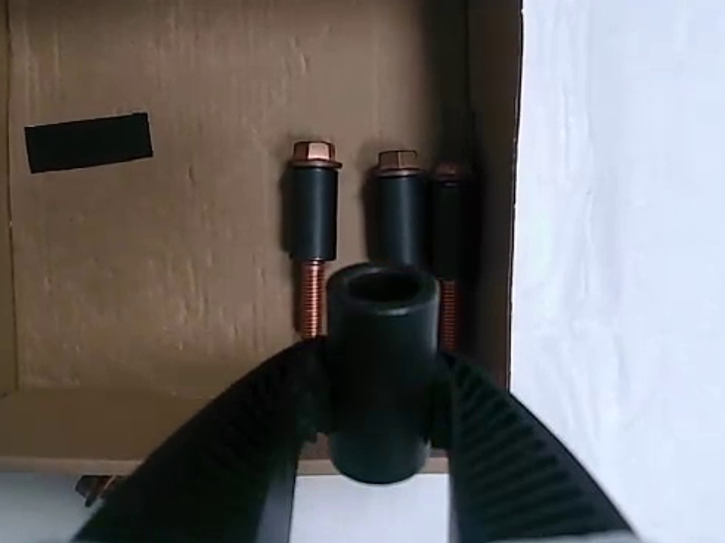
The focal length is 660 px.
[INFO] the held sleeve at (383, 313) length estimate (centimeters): 4
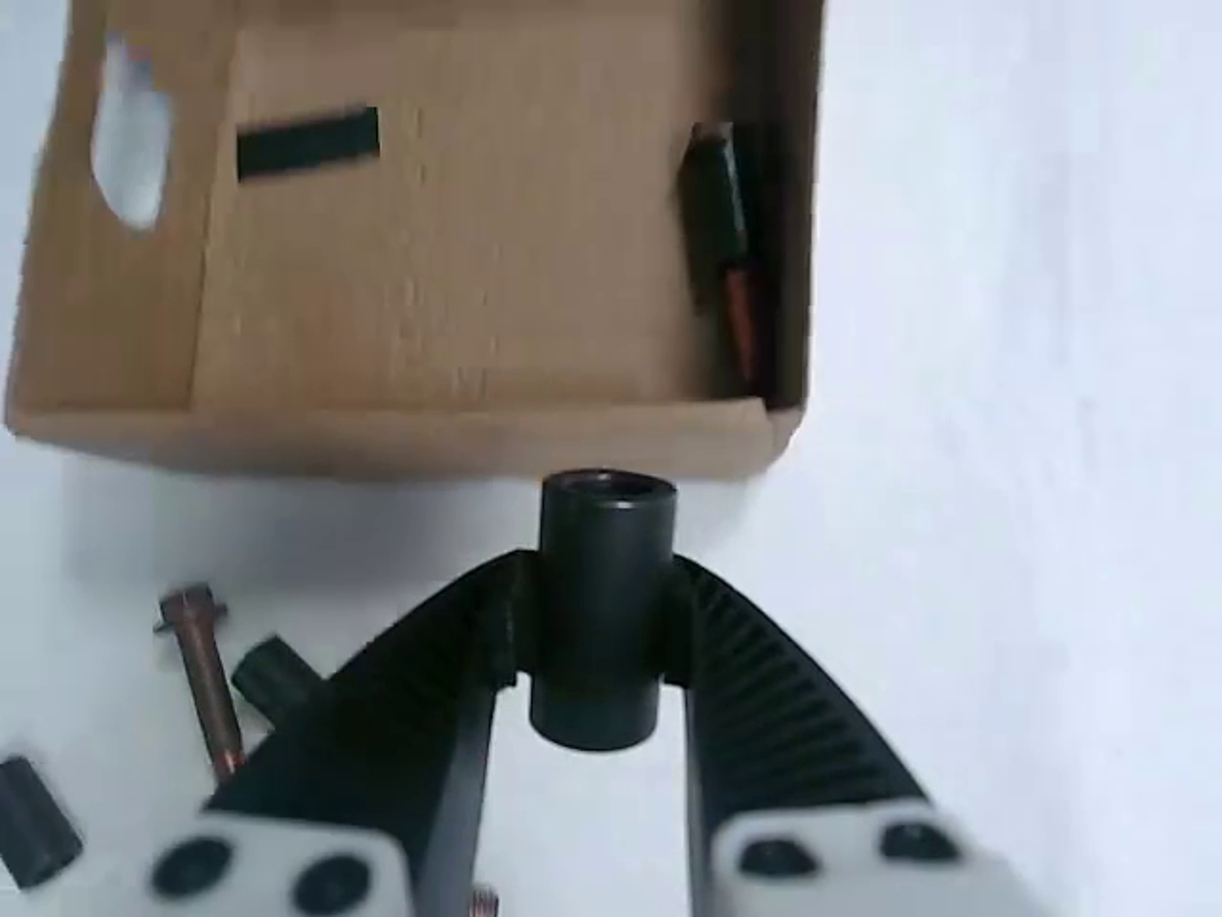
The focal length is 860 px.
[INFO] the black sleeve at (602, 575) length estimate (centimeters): 4
